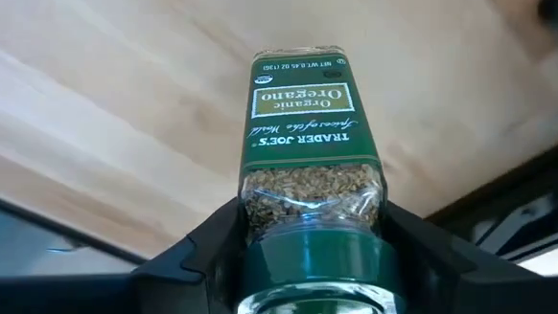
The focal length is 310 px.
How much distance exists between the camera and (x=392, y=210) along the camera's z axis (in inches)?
3.59

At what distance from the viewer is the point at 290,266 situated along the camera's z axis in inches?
2.63

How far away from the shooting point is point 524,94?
0.17 metres

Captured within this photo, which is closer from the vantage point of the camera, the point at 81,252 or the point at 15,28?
the point at 15,28

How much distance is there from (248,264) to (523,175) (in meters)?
0.20

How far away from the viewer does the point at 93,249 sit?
0.28 meters

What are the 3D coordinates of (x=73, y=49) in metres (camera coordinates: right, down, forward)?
(-0.110, -0.058, 0.165)

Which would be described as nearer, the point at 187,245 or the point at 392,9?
the point at 187,245

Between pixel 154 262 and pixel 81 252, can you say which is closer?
pixel 154 262

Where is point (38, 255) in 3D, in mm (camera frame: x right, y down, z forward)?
(-228, 93, 293)

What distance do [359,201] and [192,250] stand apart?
42 millimetres

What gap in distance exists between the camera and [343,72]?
0.11 metres

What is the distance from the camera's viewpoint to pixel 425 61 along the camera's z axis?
15.9cm

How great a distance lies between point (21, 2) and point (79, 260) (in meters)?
0.23

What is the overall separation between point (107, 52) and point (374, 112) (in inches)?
5.92

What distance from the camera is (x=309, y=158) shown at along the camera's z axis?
0.09m

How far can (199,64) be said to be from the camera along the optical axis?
16.7 cm

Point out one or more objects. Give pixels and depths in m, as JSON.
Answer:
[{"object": "oregano jar", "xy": [312, 176], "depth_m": 0.081}]
